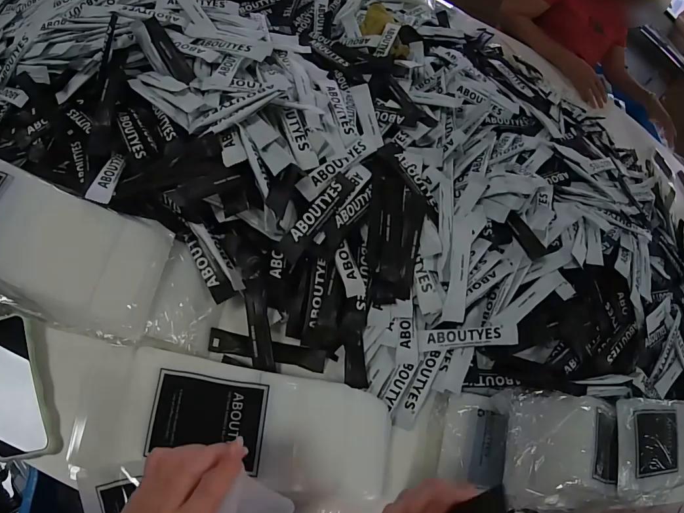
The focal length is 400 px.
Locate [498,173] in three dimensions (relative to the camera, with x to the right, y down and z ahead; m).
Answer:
(0.203, -0.107, 0.483)

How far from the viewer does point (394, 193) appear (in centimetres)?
46.2

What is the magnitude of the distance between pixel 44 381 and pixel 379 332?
0.360 m

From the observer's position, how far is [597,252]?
17.44 inches

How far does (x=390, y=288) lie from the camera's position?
0.427 meters

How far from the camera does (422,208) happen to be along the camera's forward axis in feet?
1.487

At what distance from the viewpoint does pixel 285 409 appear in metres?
0.340

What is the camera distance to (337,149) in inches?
17.16

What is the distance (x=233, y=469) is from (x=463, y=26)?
924 mm

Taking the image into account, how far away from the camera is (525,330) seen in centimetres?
41.6

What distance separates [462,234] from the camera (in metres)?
0.450

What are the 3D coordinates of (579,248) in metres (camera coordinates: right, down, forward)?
(0.302, -0.014, 0.445)

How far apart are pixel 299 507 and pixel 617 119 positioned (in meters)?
1.192

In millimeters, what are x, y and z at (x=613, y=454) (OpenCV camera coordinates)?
(345, 228, 365)

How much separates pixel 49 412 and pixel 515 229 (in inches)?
21.84

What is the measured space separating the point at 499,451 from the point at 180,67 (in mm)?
568

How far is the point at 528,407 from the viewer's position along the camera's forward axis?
0.380 meters
